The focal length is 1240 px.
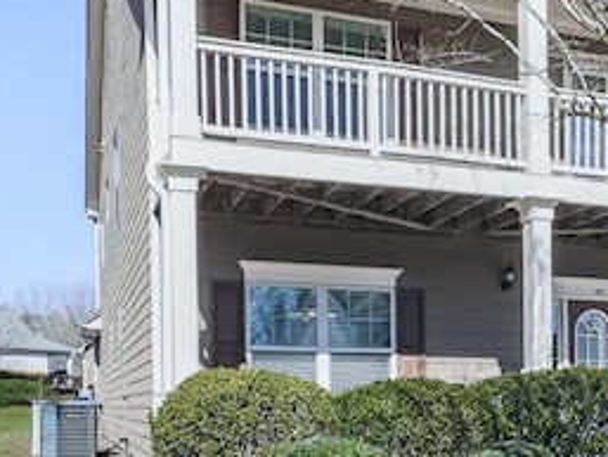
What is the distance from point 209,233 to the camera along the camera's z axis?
14.5 m

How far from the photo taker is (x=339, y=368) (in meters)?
14.8

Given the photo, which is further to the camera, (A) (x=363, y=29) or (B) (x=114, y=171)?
(B) (x=114, y=171)

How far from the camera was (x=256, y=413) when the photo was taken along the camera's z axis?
38.0 feet

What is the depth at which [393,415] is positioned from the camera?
1175cm

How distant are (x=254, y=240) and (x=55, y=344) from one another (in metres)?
60.0

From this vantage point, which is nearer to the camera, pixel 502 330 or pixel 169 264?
pixel 169 264

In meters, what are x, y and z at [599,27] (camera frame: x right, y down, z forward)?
(1.66, -1.13, 6.79)

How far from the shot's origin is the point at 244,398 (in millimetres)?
11589

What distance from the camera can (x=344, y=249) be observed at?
15.0 m

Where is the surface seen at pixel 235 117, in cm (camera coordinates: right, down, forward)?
(-73, -120, 1346)

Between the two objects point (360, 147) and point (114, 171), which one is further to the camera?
point (114, 171)

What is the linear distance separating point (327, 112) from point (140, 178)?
106 inches

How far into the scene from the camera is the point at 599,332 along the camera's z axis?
16.3 m

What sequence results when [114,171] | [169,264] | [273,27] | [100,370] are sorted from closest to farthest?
[169,264], [273,27], [114,171], [100,370]

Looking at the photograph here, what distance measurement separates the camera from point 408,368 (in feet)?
49.6

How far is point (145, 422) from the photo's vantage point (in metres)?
14.3

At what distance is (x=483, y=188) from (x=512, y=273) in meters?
2.77

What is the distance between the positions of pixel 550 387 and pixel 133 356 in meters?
5.86

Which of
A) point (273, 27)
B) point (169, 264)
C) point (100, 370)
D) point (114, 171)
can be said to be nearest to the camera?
point (169, 264)

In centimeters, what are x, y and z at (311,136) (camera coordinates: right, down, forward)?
(7, -94, 1271)

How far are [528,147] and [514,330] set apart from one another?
3122 millimetres

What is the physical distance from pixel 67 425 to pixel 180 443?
6.43 m
